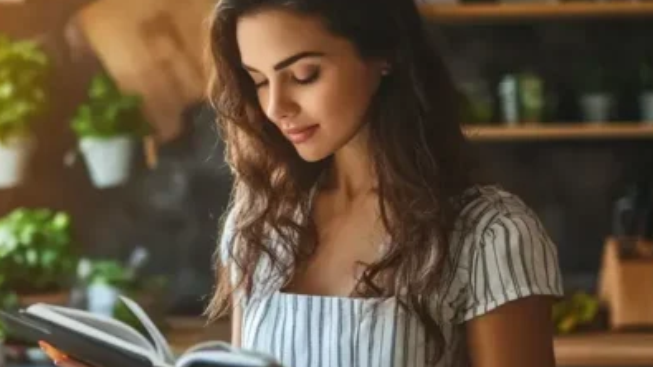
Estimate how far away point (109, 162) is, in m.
4.711
